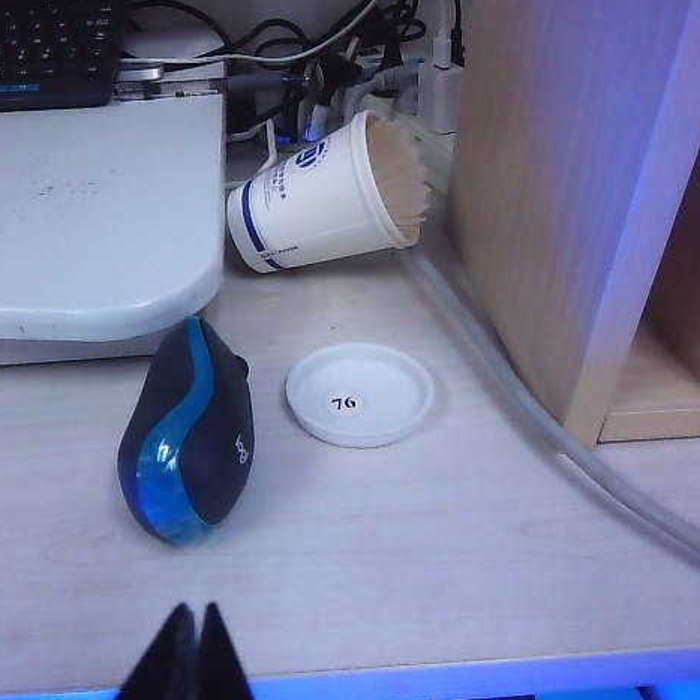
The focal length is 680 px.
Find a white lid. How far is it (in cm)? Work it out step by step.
Position in the image: (360, 394)
Opposite edges: (285, 394), (435, 394)
Apparent span = 435 - 285 = 150 px
Physical span ~ 7.0 cm
Distance from the camera = focal length * physical span / apparent span = 680 * 7.0 / 150 = 31.7 cm
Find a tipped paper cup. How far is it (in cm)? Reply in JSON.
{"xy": [324, 210], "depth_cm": 35.9}
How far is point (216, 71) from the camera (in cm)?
53.0
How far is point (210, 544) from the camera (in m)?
0.266
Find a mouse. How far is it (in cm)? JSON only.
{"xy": [185, 436], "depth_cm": 24.4}
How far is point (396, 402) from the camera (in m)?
0.319
